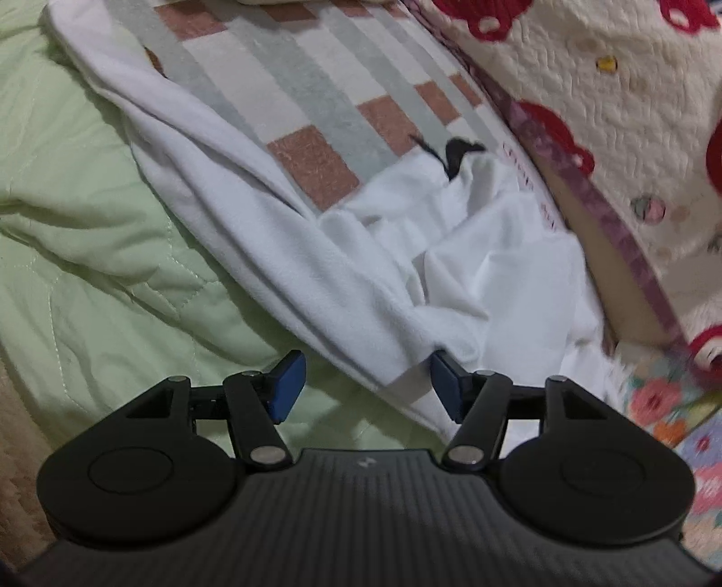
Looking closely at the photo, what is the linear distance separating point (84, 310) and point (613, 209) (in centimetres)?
76.1

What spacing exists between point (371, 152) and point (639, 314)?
732mm

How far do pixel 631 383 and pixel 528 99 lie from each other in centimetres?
73.7

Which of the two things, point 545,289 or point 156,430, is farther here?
point 545,289

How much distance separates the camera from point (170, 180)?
0.135 m

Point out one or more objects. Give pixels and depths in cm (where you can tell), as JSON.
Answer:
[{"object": "pale green quilt", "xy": [90, 253], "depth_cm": 12.1}, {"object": "flowered cloth", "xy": [664, 407]}, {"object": "white garment", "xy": [456, 253], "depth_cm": 26.8}]

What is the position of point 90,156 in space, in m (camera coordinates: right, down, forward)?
(-0.136, -0.062, 0.120)

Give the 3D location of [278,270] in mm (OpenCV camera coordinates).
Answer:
(-36, -4, 140)

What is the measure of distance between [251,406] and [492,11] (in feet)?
2.204

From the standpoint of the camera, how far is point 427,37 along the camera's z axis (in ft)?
1.555

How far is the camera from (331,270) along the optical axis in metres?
0.147

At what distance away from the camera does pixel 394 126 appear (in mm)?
325

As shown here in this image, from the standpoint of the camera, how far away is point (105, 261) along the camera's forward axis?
0.125 meters

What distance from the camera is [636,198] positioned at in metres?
0.474

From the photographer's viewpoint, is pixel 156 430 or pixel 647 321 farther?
pixel 647 321

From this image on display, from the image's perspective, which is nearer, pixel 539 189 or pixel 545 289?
pixel 545 289

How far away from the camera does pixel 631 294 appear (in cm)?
57.9

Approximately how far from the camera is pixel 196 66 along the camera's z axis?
20.5 centimetres
